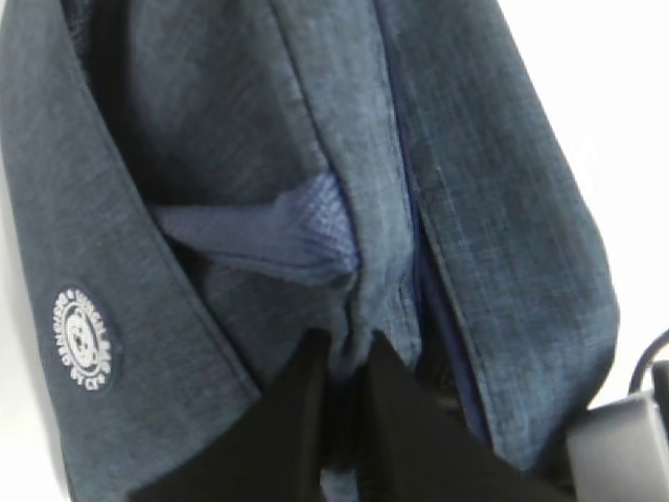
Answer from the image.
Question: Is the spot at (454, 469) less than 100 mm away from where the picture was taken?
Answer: Yep.

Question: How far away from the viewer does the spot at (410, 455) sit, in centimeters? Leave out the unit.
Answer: 6.9

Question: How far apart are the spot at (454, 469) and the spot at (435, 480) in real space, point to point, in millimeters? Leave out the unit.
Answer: 5

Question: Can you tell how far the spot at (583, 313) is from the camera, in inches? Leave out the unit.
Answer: 5.6

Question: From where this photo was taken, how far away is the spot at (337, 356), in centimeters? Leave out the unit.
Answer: 10.2

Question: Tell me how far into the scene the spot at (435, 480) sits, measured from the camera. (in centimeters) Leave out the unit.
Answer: 6.2

